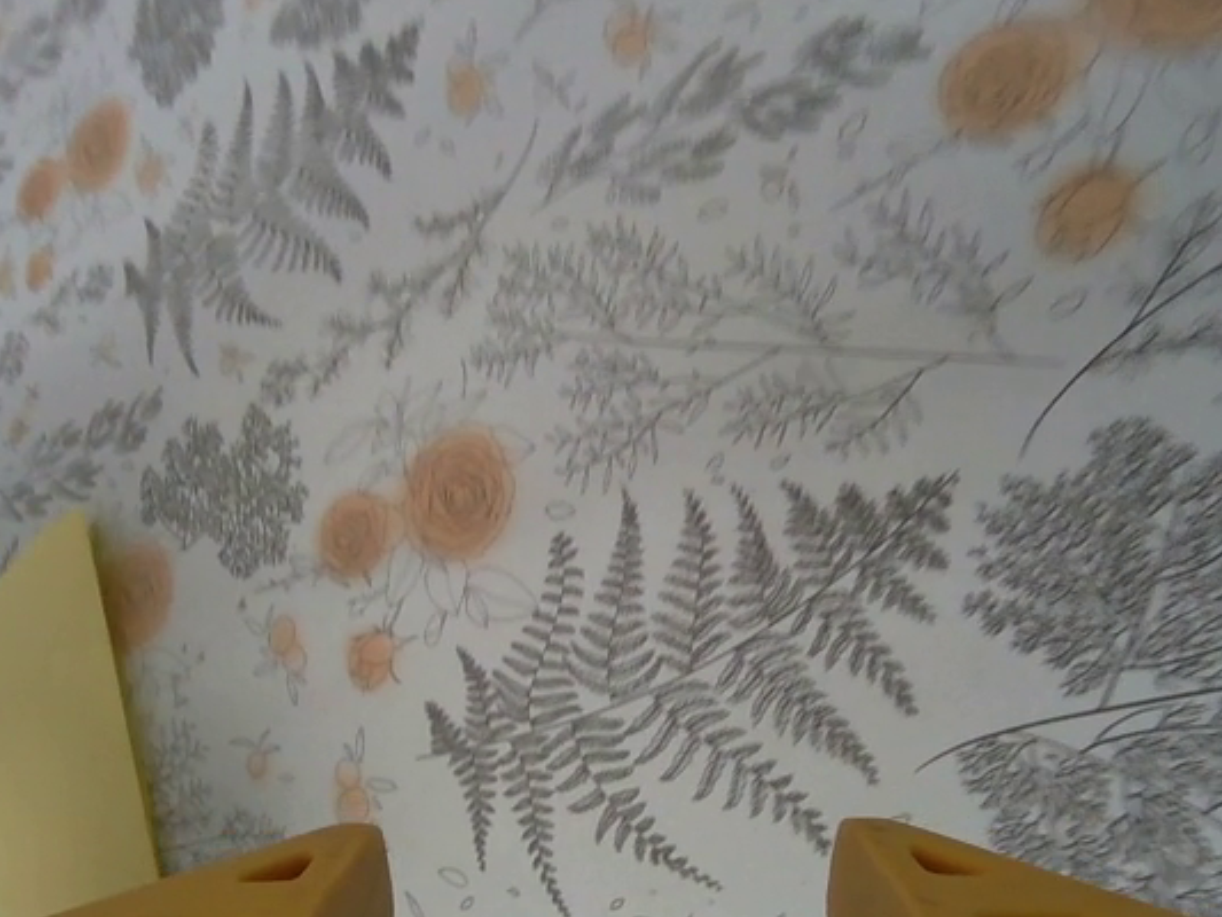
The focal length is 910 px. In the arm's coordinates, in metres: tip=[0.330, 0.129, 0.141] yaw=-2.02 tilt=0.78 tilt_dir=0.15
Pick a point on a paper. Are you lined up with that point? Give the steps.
Paper: at (58, 725)
Going straight down, the gripper lands at: (883, 767)
Gap right in the image ≈ -0.303 m
Gap up in the image ≈ 0.004 m
Image right, in the arm's axes = (cos(yaw), sin(yaw)) = (cos(-2.02), sin(-2.02)) = (-0.434, -0.901)
Image up, in the arm's axes = (-sin(yaw), cos(yaw)) = (0.901, -0.434)
Move = gap right × image right + gap up × image up = -0.303 × (-0.434, -0.901) + 0.004 × (0.901, -0.434) = (0.135, 0.271) m
New position = tip + move = (0.330, 0.129) + (0.135, 0.271) = (0.465, 0.400) m
Distance to move = √(0.135² + 0.271²) = 0.303 m
Lined up (within 0.02 m)? 0.303 ≥ 0.02, so no
